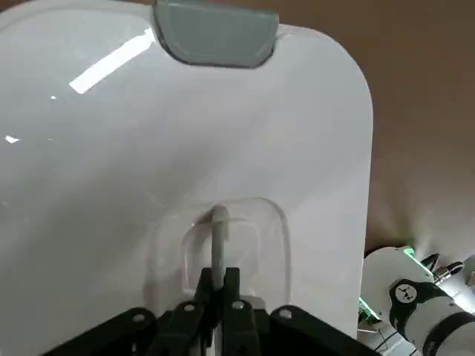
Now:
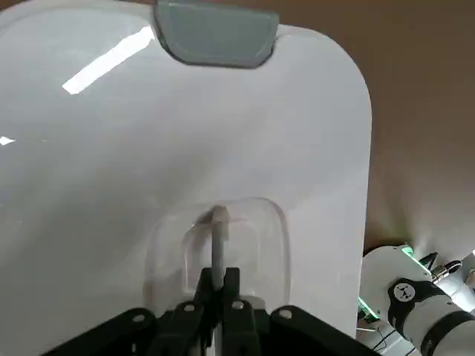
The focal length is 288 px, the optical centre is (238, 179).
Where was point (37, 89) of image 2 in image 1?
[43, 92]
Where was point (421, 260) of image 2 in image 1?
[422, 261]
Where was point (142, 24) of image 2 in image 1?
[144, 26]
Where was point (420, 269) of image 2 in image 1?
[422, 270]
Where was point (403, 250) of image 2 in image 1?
[405, 251]
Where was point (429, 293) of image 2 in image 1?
[431, 294]
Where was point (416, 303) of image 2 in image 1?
[418, 304]
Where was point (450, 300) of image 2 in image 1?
[452, 301]
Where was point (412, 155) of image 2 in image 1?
[413, 156]
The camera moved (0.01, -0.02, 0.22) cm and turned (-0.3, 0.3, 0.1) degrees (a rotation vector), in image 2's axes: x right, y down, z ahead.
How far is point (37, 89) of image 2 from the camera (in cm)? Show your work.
Same point in image 1: (43, 92)
Lens distortion: small
With the camera's turn undone = (43, 92) rotated by (0.3, -0.3, -0.1) degrees = (40, 90)
Parallax in x = 40 − 37 = 3 px, too small to triangulate
Estimated depth ≈ 12.1 cm
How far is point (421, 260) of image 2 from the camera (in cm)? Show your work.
Same point in image 1: (422, 261)
Lens distortion: small
With the camera's turn undone = (422, 261) rotated by (0.3, -0.3, -0.1) degrees = (420, 259)
Parallax in x = 420 − 421 = -1 px, too small to triangulate
Estimated depth ≈ 60.7 cm
